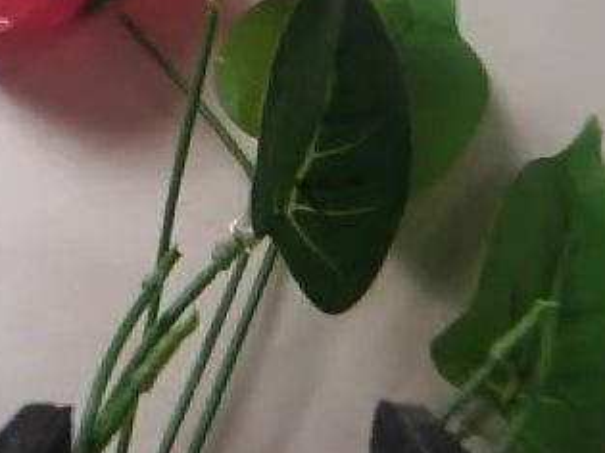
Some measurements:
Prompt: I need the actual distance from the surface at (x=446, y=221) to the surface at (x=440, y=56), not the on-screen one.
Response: 4.9 cm

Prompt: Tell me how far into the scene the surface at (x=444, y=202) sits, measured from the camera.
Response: 28.6 cm

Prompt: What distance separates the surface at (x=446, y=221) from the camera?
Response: 28.4 cm

